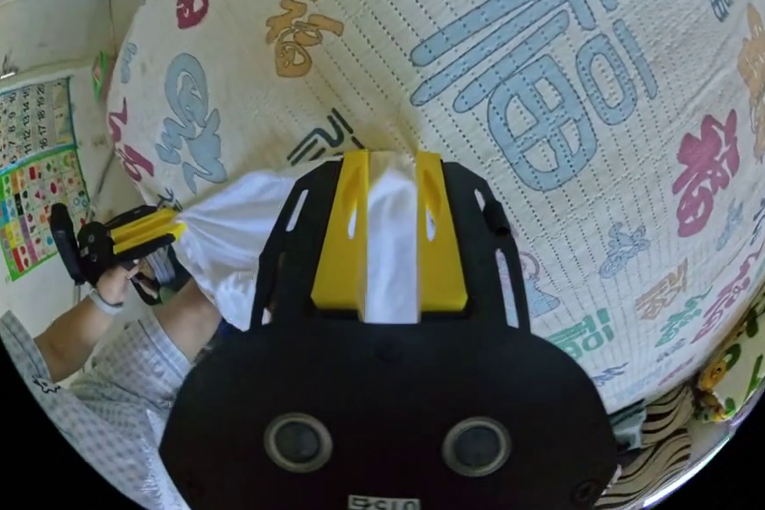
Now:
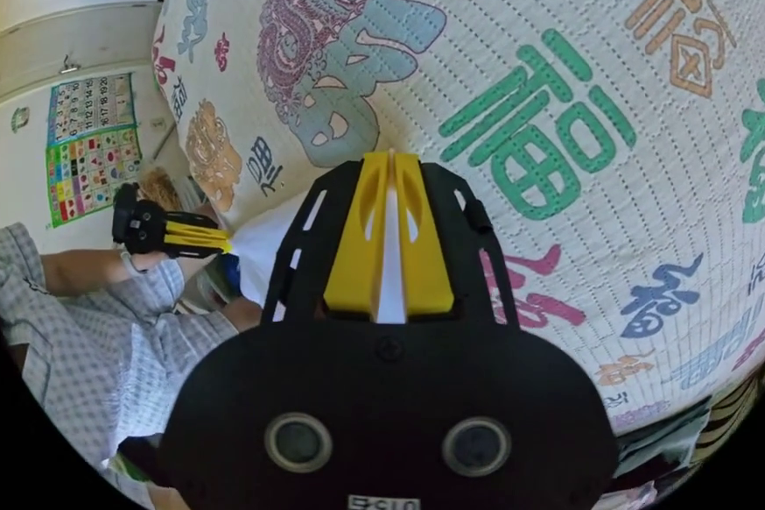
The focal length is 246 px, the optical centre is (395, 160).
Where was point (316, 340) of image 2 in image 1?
on the gripper
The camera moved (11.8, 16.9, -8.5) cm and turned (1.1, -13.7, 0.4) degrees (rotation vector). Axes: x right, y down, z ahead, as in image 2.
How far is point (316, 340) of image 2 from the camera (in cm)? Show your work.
In image 1: it moves with the camera, so can't triangulate
Estimated depth ≈ 4.5 cm
